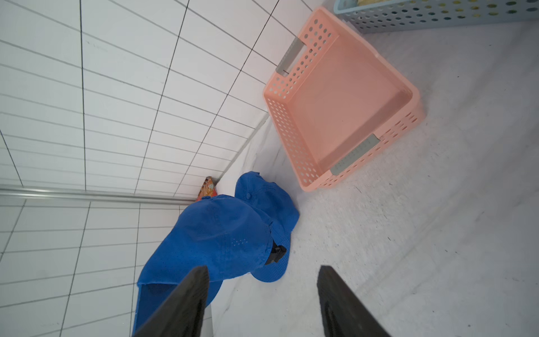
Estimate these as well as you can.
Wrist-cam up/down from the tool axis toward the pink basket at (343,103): up
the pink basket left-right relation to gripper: right
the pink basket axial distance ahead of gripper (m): 0.351
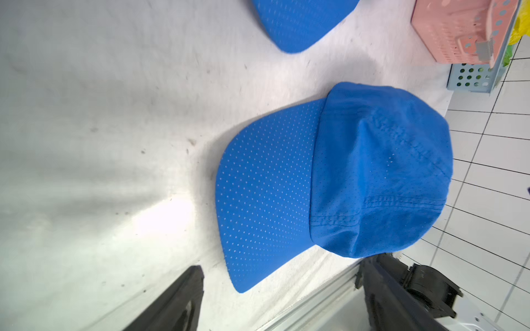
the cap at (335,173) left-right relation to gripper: right
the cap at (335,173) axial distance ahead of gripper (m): 0.088
